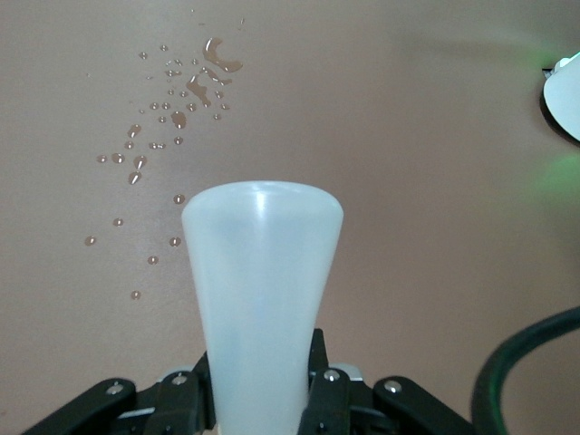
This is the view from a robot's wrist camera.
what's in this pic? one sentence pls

A black gripper holds a translucent white tapered container above a brownish surface with liquid droplets on it.

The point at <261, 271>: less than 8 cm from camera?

No.

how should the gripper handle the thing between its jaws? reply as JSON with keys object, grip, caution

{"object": "translucent white tapered container", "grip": "light, even pressure from both sides", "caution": "keep it steady and avoid squeezing hard, it may be soft or hold liquid"}

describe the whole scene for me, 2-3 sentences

Wrist view of a black two-sided gripper with a frosted white, tapered container between its jaws. The plain brownish surface behind it has a scatter of clear droplets and small puddles. A dark curved cable or hose is at the lower right, and part of a white rounded object is cut off at the right edge, with a faint green glow nearby.

